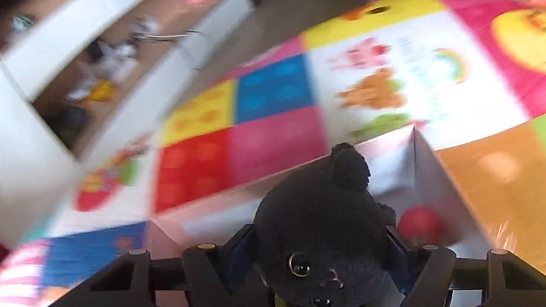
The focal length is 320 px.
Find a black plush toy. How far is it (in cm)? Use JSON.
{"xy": [318, 224], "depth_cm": 12.5}
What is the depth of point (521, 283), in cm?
7.1
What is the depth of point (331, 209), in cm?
12.6
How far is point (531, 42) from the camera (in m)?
0.291
